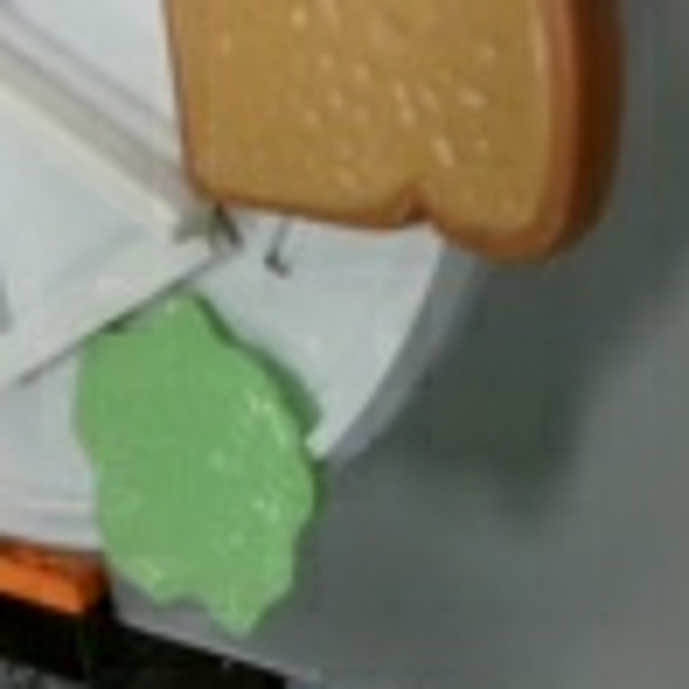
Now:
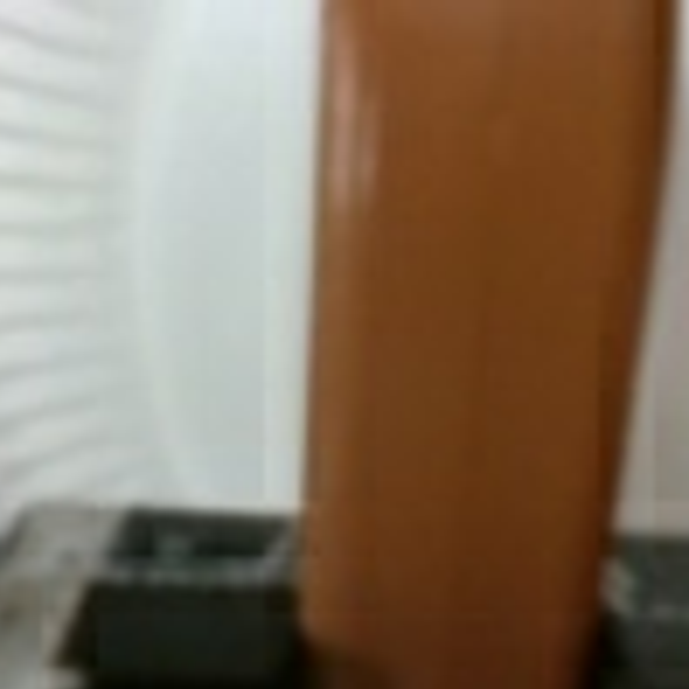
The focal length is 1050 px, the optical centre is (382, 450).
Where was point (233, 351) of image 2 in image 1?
out of view
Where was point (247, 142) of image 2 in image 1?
out of view
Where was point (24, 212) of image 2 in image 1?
out of view
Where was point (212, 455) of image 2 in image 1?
out of view
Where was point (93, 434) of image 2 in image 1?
out of view
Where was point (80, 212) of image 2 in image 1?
out of view
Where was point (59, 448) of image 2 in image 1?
out of view
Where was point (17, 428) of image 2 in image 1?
out of view
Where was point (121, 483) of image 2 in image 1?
out of view
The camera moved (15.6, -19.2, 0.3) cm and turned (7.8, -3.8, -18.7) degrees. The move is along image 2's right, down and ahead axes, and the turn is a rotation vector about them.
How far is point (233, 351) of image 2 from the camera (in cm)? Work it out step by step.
In image 1: out of view, so can't triangulate
Depth ~ 18.2 cm
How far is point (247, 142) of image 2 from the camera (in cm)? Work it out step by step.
In image 1: out of view, so can't triangulate
Depth ~ 17.6 cm
